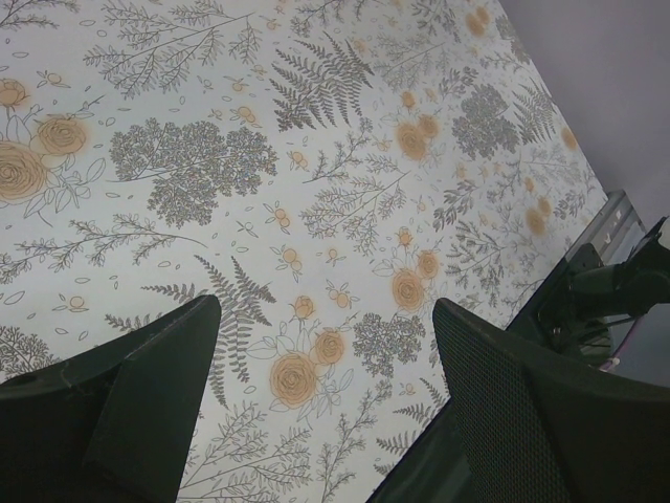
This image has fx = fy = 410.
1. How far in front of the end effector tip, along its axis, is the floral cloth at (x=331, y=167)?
232 mm
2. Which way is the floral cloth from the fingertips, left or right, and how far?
right by 4 mm
